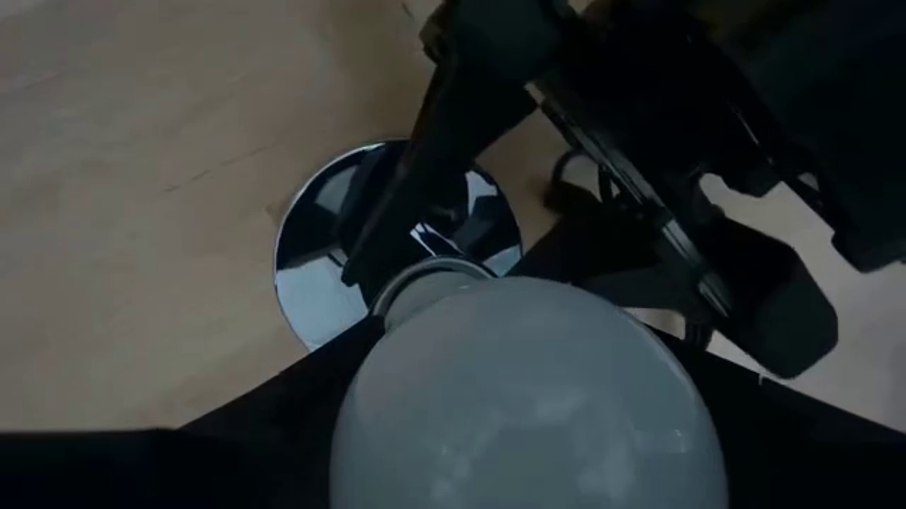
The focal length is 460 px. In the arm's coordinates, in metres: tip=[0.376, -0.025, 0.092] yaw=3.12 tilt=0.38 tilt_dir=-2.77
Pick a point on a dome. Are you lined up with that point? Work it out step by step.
Dome: at (527, 396)
Spot straight below the gripper: (406, 255)
Gap right in the picture ≈ -0.019 m (as if seen from straight overhead; perspective puts the point's pixel right of the landing spot)
Gap up in the picture ≈ 0.012 m (as if seen from straight overhead; perspective puts the point's pixel below the landing spot)
Picture right, in the arm's axes = (cos(yaw), sin(yaw)) = (cos(3.12), sin(3.12)) = (-1.000, 0.022)
Picture up, in the arm's axes = (-sin(yaw), cos(yaw)) = (-0.022, -1.000)
Move = gap right × picture right + gap up × picture up = -0.019 × (-1.000, 0.022) + 0.012 × (-0.022, -1.000) = (0.019, -0.012) m
New position = tip + move = (0.376, -0.025) + (0.019, -0.012) = (0.395, -0.037) m
Length of the move = √(0.019² + (-0.012)²) = 0.022 m
Lined up (within 0.02 m)? 0.022 ≥ 0.02, so no
